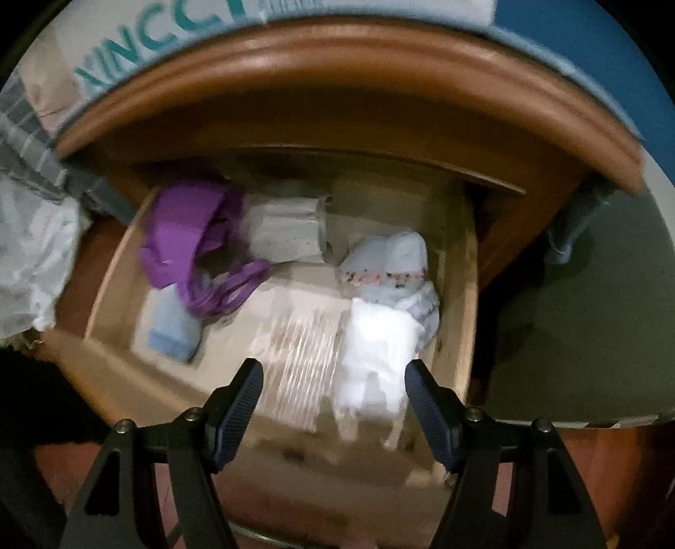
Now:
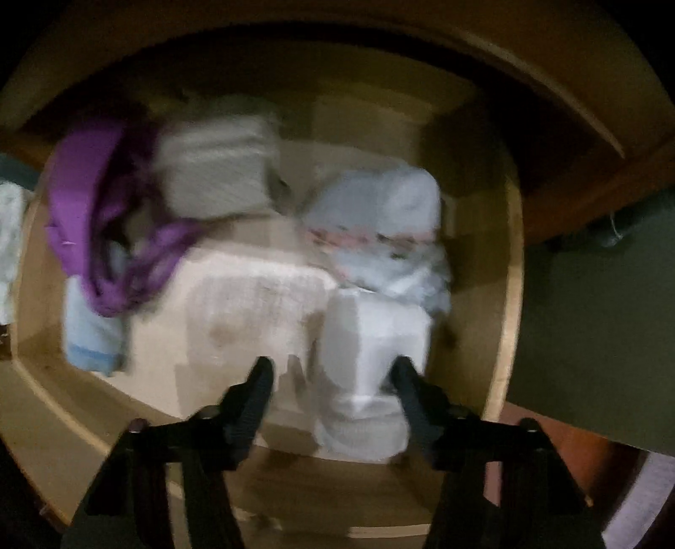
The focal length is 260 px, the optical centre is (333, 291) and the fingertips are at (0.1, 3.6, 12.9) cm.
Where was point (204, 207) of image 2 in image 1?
[276, 253]
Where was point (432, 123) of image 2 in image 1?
[430, 199]
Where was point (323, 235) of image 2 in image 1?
[352, 275]
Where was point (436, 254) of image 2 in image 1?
[426, 285]
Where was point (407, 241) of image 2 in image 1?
[405, 276]
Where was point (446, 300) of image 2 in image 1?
[436, 318]
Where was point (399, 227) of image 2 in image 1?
[400, 267]
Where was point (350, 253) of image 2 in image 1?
[369, 285]
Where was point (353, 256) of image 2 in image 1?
[371, 288]
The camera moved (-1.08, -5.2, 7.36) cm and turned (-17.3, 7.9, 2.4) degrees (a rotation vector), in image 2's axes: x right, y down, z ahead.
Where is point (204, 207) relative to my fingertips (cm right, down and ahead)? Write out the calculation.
In image 1: (276, 253)
Lens distortion: too large to triangulate
Depth by eye ≈ 14.1 cm
Right of the camera ≈ -8.0 cm
Down from the camera ≈ -5.2 cm
From the fingertips = (right, down, depth) − fingertips = (-8.0, -5.2, 14.1) − (0.1, 3.6, 12.9) = (-8.1, -8.8, 1.2) cm
Is that point where the fingertips would close? no
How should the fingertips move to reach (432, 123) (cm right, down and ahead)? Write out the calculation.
In image 1: (430, 199)
Lens distortion: too large to triangulate
Depth by eye ≈ 17.5 cm
Right of the camera ≈ 8.4 cm
Down from the camera ≈ -14.2 cm
From the fingertips = (right, down, depth) − fingertips = (8.4, -14.2, 17.5) − (0.1, 3.6, 12.9) = (8.3, -17.8, 4.6) cm
Is that point where the fingertips would close? no
